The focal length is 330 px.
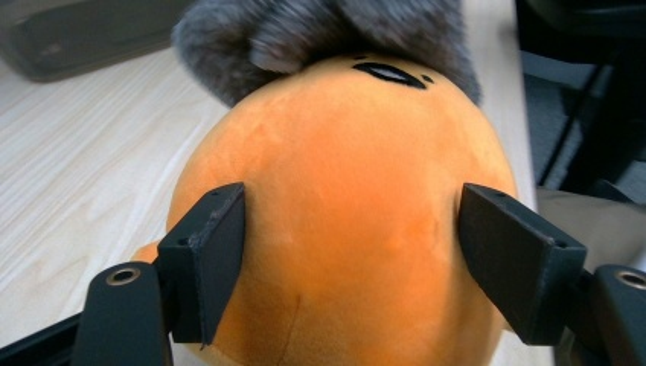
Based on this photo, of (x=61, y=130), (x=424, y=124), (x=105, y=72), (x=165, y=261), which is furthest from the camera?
(x=105, y=72)

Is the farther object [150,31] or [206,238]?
[150,31]

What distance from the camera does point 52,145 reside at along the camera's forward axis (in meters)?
0.218

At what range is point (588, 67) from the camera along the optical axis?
123.9cm

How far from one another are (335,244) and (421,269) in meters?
0.020

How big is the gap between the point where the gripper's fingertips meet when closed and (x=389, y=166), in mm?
36

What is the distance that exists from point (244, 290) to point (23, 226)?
180 millimetres

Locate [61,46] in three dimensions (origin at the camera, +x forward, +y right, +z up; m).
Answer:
(0.244, -0.194, 0.102)

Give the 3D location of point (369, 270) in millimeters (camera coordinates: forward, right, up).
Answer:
(74, 11, -20)

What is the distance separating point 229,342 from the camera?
7.9 cm

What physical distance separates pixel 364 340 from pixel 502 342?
115mm

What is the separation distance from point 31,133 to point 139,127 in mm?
72

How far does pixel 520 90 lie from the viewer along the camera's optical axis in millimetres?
263

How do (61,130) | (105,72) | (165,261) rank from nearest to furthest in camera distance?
(165,261) → (61,130) → (105,72)

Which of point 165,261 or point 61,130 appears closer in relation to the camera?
point 165,261

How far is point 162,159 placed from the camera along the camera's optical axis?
21.3 cm

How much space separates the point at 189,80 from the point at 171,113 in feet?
0.130

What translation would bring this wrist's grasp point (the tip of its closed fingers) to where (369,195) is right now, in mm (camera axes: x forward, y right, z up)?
(-36, 0, 4)

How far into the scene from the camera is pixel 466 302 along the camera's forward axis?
0.253ft

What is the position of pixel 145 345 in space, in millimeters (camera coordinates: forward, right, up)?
(48, -26, -24)

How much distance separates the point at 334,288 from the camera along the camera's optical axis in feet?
0.244

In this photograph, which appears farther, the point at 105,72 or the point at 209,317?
the point at 105,72

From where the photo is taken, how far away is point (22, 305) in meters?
0.158

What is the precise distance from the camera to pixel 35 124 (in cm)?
23.0

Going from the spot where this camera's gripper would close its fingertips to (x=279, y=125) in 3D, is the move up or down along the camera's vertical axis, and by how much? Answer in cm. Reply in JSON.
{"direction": "up", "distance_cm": 2.1}

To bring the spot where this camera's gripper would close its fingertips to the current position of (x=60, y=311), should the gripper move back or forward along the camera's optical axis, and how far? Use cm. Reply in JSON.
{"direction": "forward", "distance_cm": 4.4}

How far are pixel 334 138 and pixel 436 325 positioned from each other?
0.049 m
